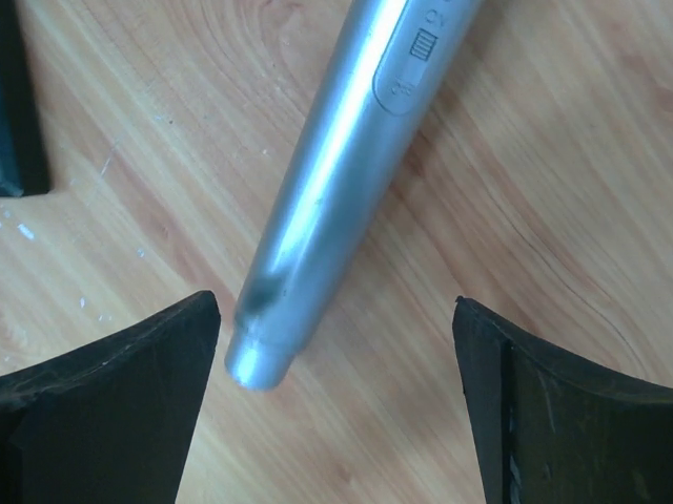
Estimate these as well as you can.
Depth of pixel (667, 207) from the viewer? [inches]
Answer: 6
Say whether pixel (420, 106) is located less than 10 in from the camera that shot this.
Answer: Yes.
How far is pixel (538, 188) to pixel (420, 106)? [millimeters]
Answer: 57
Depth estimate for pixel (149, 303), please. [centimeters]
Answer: 20
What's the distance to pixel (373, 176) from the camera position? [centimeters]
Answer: 14
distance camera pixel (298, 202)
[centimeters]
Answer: 14
